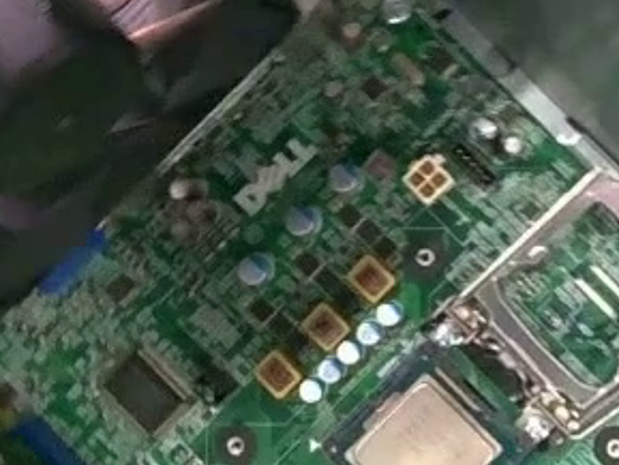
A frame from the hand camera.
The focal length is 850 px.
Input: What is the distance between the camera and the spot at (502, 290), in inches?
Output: approximately 9.2 in
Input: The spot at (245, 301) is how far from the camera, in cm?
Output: approximately 24.6 cm
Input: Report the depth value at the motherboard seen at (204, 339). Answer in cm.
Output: approximately 24.7 cm
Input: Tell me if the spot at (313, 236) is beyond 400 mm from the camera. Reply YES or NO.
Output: NO
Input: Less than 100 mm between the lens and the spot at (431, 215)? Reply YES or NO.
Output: NO
